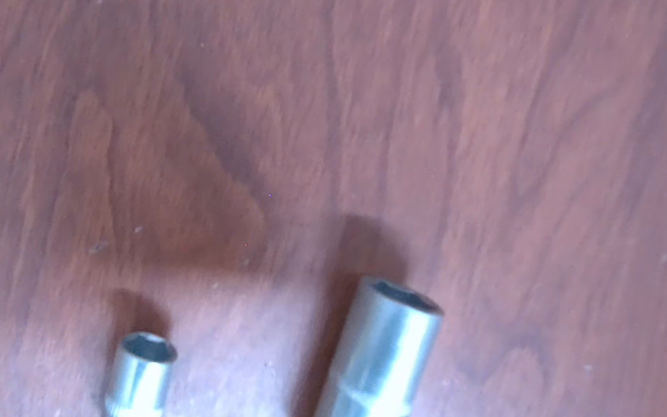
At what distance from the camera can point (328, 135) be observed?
4.96 inches

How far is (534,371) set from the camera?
0.158 m

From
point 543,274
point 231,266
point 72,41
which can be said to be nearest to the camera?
point 72,41

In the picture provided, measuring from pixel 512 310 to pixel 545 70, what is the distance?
58 mm

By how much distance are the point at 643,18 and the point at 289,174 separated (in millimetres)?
95

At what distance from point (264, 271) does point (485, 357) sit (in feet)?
0.212

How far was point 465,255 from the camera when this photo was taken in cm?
14.4

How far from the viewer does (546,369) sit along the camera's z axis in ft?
0.522

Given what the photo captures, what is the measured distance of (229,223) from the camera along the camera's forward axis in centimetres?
12.3

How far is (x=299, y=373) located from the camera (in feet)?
0.448

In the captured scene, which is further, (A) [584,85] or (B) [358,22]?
(A) [584,85]

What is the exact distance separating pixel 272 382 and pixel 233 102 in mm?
66

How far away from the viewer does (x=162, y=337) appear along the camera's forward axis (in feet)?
0.404

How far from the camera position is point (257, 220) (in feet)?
0.409

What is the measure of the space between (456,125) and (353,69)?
0.029 meters

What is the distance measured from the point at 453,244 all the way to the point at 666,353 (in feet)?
0.237

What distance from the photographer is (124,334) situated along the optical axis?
0.394 feet

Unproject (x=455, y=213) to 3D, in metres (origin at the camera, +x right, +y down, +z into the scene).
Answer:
(0.029, 0.001, 0.141)

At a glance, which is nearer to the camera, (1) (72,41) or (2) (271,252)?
(1) (72,41)

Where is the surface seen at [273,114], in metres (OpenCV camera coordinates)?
(-0.015, -0.020, 0.121)

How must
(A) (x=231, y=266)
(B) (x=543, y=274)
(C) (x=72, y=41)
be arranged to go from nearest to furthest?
(C) (x=72, y=41), (A) (x=231, y=266), (B) (x=543, y=274)

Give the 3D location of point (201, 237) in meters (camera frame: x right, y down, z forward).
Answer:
(-0.032, 0.006, 0.121)

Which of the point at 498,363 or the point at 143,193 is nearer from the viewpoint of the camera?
the point at 143,193
